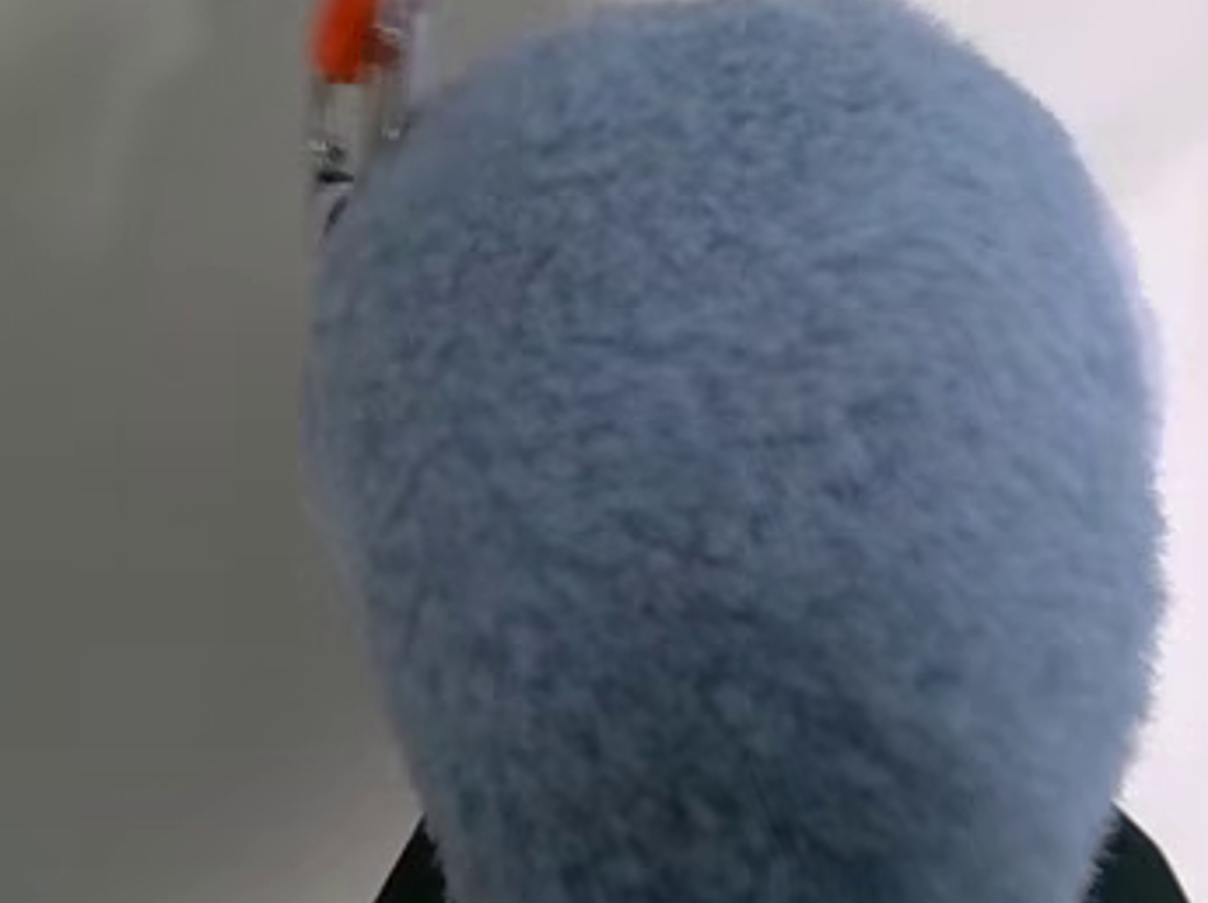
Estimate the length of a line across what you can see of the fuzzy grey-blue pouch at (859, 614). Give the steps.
Real size ≈ 3.7 cm
Edge pixels: (404, 752), (1162, 523)
Apparent size = √((1162 − 404)² + (752 − 523)²) = 792 px
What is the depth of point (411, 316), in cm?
6.3
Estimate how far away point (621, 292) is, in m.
0.06
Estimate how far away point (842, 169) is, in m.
0.06
